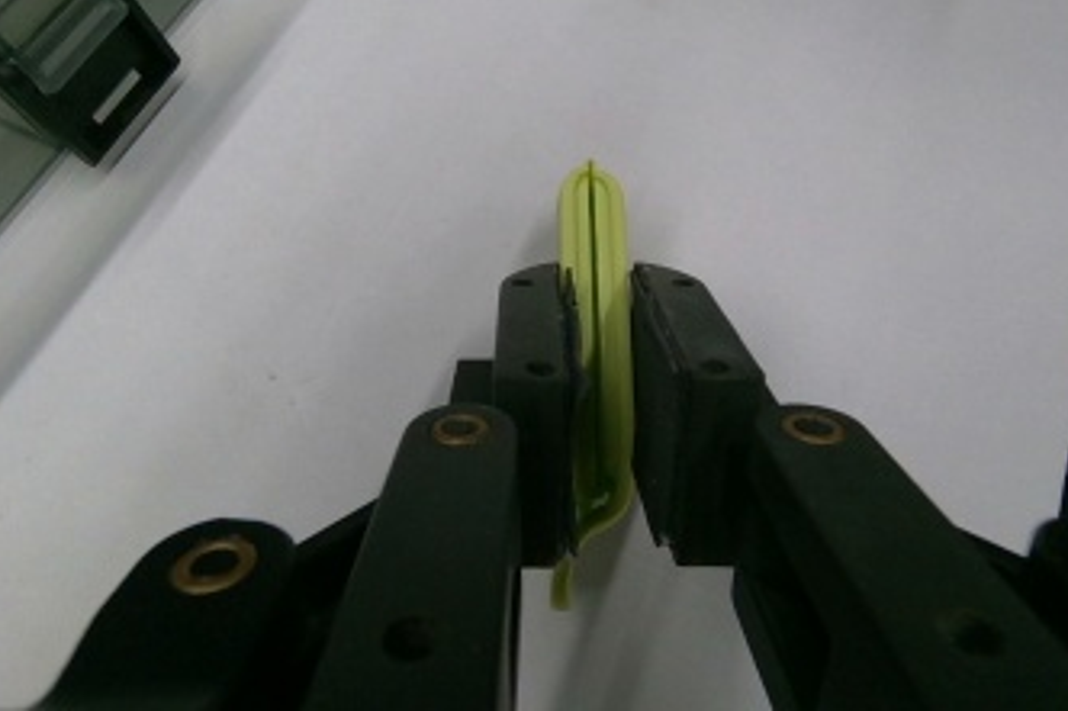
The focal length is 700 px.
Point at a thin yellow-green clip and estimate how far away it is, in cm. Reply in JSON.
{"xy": [593, 258], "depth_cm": 10.1}
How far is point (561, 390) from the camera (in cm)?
7.7
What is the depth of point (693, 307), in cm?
8.9
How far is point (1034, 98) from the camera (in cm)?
14.0
